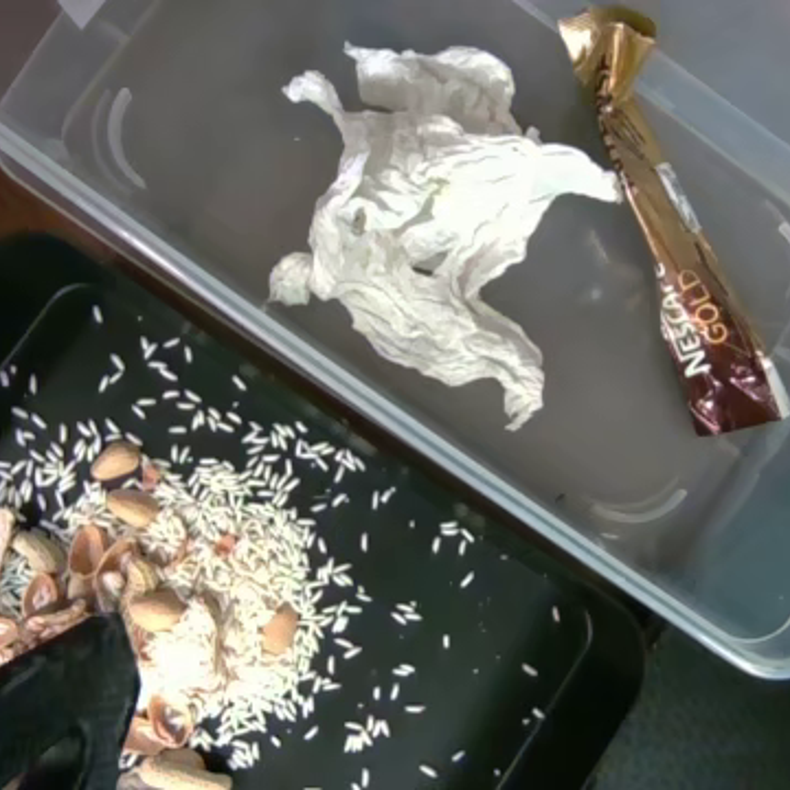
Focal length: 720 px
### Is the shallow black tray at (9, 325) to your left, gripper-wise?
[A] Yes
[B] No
A

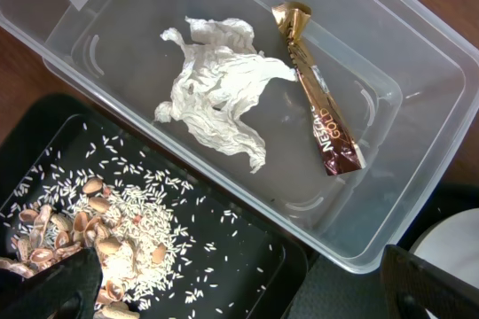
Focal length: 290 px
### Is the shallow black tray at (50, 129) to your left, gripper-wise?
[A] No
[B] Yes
B

